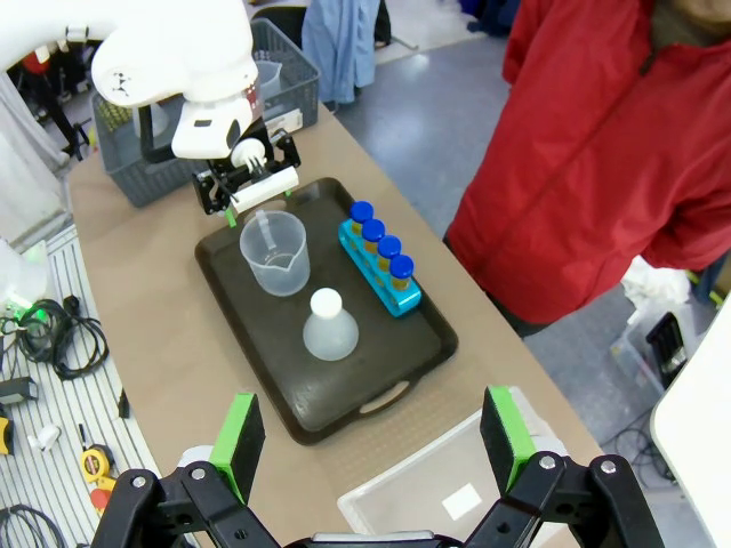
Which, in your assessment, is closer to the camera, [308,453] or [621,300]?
[308,453]

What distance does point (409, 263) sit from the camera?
1.847ft

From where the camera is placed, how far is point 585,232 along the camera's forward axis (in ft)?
1.793

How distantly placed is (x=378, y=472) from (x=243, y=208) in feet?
1.315

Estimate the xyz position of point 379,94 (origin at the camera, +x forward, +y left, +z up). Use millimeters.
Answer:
(2197, -76, 1066)

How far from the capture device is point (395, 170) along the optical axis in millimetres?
1946

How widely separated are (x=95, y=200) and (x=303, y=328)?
55.0 cm

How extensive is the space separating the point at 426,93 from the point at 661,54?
2.054 metres

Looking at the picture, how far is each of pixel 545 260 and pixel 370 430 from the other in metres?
0.385

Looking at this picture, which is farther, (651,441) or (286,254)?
(651,441)

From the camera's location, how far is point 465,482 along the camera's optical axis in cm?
54.7

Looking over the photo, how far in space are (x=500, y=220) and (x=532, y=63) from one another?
274 millimetres

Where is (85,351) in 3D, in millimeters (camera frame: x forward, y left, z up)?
(741, 604, -149)

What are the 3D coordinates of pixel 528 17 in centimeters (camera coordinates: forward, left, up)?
(52.0, -25.2, 41.1)

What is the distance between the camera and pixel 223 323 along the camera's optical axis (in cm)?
64.3

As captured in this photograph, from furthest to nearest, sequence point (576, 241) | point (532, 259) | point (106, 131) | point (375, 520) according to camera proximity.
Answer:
point (106, 131) → point (532, 259) → point (576, 241) → point (375, 520)

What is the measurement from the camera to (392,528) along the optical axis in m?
0.516

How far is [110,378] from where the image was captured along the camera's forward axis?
72.2cm

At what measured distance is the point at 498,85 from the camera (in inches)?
90.41

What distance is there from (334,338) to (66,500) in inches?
26.87

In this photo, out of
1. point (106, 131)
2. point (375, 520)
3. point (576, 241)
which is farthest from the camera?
point (106, 131)

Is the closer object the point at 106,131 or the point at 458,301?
the point at 458,301

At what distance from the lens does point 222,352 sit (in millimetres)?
623
